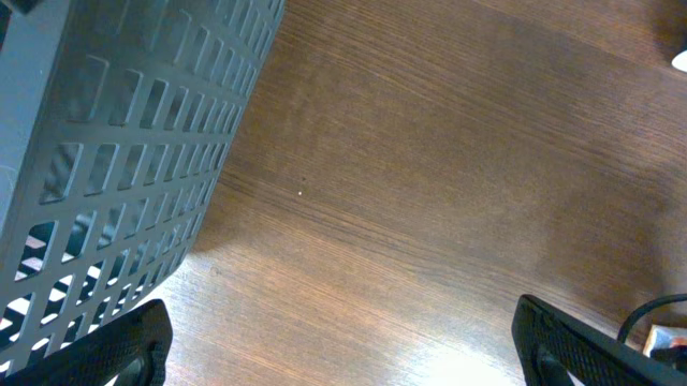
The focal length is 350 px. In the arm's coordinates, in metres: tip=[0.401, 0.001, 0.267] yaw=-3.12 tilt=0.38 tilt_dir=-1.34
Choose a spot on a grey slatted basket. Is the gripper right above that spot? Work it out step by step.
Grey slatted basket: at (130, 73)
Spot straight below the gripper: (365, 205)
Offset right in the picture ≈ -0.100 m
Offset up in the picture ≈ 0.081 m
Picture right, in the arm's axes = (cos(yaw), sin(yaw)) = (cos(-3.12), sin(-3.12)) = (-1.000, -0.022)
Picture up, in the arm's axes = (-sin(yaw), cos(yaw)) = (0.022, -1.000)
Move = offset right × picture right + offset up × picture up = -0.100 × (-1.000, -0.022) + 0.081 × (0.022, -1.000) = (0.102, -0.079) m
Goal = tip + move = (0.401, 0.001) + (0.102, -0.079) = (0.503, -0.078) m
Distance to move = √(0.102² + (-0.079)²) = 0.129 m
Lined up (within 0.02 m)? 0.129 ≥ 0.02, so no
